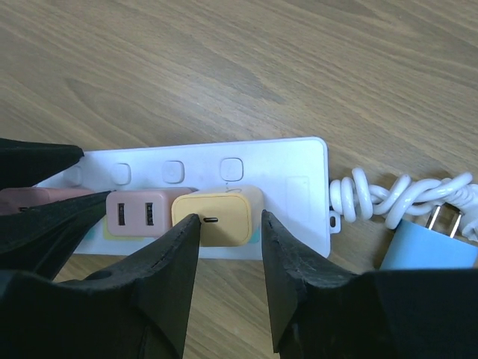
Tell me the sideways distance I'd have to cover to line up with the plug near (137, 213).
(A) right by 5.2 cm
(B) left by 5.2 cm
(B)
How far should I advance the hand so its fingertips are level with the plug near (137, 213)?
1.0 cm
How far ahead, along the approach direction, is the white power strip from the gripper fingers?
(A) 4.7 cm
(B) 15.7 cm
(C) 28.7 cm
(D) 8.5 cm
(A)
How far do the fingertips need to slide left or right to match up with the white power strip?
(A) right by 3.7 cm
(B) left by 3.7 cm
(A)
